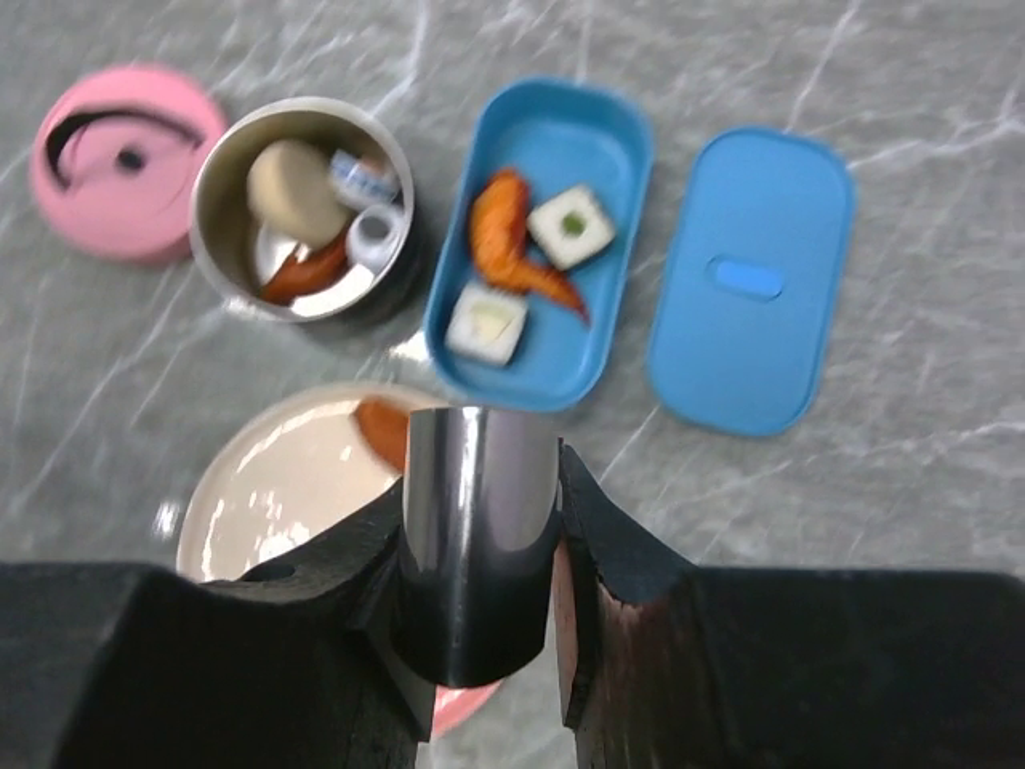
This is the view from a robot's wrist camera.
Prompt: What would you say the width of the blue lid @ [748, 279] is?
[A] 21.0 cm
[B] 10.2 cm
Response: B

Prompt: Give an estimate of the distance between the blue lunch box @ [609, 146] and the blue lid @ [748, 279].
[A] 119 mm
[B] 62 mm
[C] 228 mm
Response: A

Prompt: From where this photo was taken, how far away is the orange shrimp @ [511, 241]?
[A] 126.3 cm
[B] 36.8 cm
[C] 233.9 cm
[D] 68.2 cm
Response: B

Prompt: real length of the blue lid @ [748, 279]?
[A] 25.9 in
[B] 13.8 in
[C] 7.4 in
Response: C

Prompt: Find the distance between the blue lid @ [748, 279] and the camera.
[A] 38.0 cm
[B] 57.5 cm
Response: A

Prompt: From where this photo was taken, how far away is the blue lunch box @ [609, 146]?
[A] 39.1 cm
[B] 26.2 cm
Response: A

